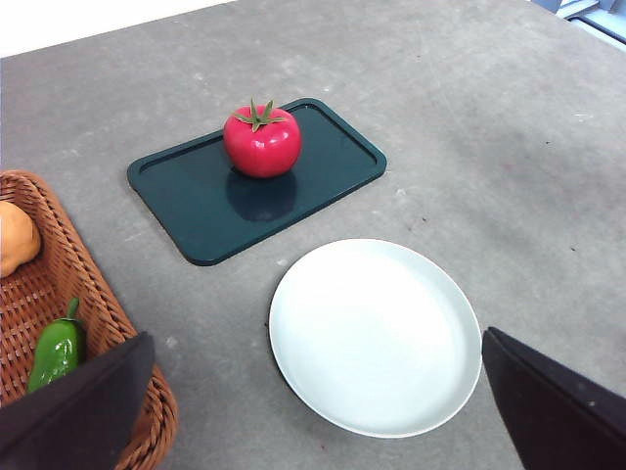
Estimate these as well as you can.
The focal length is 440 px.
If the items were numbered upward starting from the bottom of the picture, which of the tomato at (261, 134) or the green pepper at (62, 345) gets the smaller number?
the green pepper
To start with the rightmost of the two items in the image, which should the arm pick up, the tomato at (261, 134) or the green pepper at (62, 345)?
the tomato
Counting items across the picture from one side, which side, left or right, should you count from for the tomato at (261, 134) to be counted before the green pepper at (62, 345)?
right
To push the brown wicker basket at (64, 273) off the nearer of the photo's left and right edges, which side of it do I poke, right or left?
right
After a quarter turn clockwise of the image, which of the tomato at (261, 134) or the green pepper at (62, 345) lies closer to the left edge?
the green pepper
